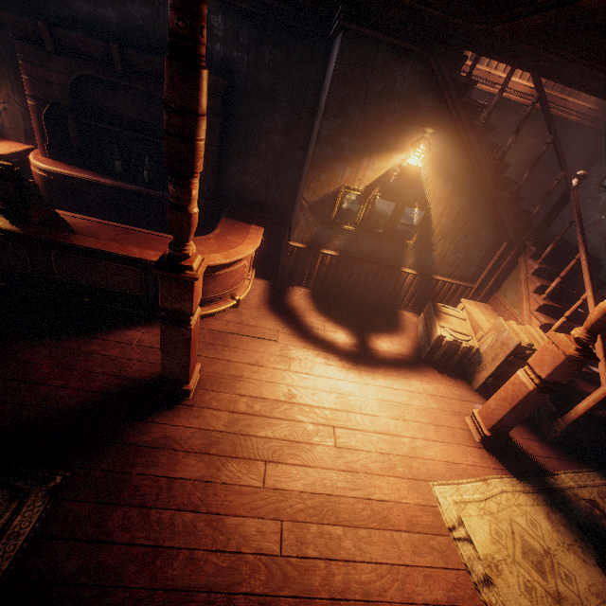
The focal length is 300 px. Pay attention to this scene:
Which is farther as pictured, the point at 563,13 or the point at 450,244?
the point at 450,244

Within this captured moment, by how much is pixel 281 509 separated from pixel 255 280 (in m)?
3.75

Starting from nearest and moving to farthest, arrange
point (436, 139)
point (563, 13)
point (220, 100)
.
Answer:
point (563, 13), point (436, 139), point (220, 100)

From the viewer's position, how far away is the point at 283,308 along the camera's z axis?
519cm

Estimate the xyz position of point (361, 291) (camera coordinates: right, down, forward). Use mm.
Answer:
(1129, -229, 5875)

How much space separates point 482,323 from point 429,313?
86 cm

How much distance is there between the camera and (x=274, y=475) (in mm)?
2979

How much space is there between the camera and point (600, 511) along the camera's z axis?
3545 mm

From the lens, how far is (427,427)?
12.9 ft

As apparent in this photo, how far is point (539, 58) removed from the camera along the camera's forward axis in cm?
328

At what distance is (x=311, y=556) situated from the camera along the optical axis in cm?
254

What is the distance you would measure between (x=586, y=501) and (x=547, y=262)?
3584 millimetres

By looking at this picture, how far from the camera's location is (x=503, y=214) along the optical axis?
16.3 feet

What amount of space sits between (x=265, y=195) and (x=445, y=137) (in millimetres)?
3311

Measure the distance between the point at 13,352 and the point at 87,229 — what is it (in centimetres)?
162

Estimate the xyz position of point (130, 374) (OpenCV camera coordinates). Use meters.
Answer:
(-1.97, 0.82, 3.46)

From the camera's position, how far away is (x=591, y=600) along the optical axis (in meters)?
2.78

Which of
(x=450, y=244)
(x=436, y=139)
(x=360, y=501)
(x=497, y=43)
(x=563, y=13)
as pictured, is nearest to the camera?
(x=563, y=13)

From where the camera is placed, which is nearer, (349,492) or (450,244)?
(349,492)

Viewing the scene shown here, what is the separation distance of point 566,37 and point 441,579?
474cm

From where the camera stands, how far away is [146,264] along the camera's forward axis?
143 inches

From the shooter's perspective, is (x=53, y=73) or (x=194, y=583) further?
(x=53, y=73)

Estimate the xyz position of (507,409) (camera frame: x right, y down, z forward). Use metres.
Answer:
(2.45, 1.28, 3.63)
